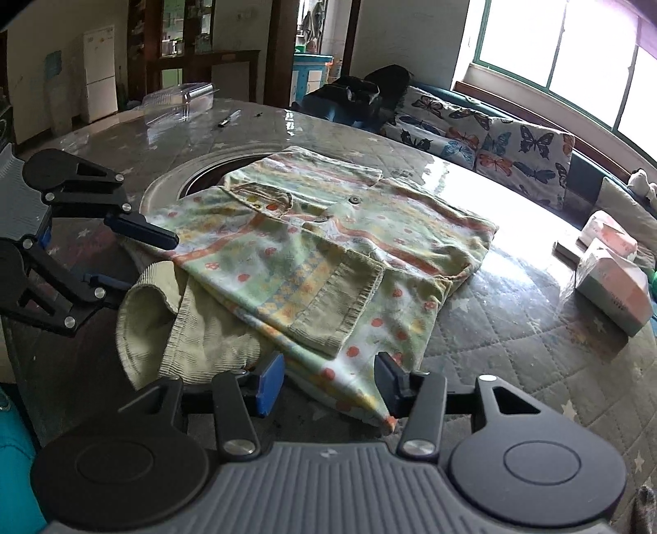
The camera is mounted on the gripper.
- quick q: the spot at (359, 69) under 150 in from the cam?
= yes
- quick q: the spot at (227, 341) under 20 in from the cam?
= yes
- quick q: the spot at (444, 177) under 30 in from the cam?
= yes
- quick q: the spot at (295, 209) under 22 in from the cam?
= yes
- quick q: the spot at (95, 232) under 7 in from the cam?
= no
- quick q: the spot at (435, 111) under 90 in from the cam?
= yes
